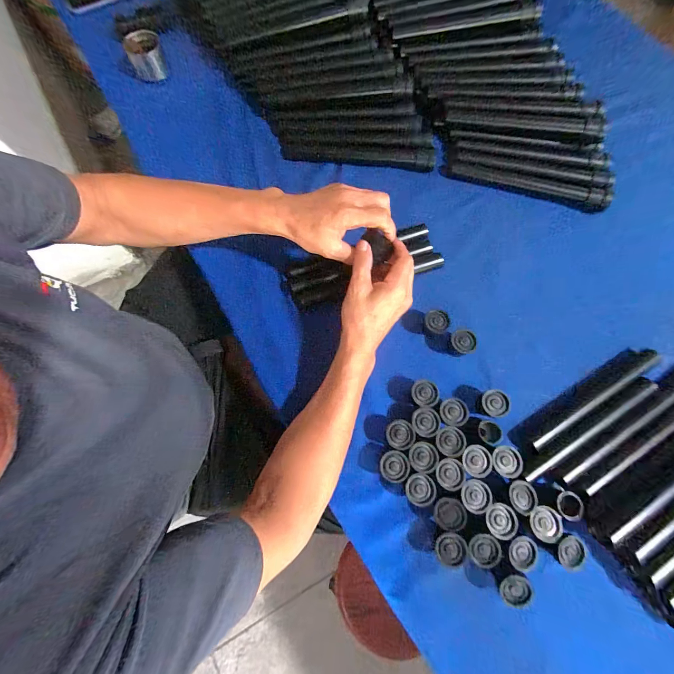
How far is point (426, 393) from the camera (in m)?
0.41
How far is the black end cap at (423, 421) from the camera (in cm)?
40.9
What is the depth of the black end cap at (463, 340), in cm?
44.0
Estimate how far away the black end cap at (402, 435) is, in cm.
40.5
